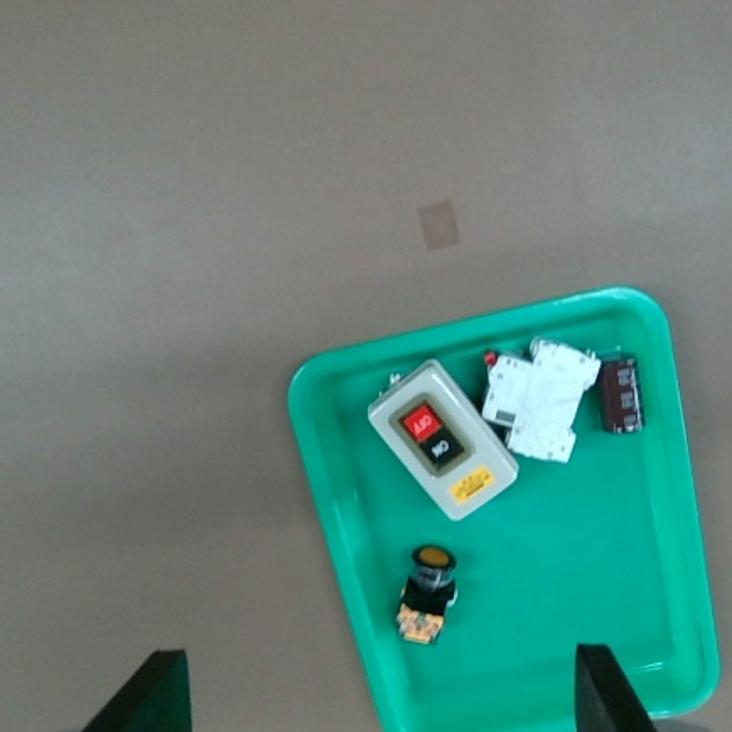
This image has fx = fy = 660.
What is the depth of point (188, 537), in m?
0.506
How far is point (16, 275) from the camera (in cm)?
46.1
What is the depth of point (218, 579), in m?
0.514
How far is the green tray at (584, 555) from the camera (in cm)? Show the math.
Physical size ≈ 26.2 cm
Opposite edges: (333, 562), (694, 490)
Apparent size = √((694 − 333)² + (562 − 490)²) = 368 px
Distance from the camera = focal length × physical size ÷ apparent size = 660 × 26.2 ÷ 368 = 47.0 cm
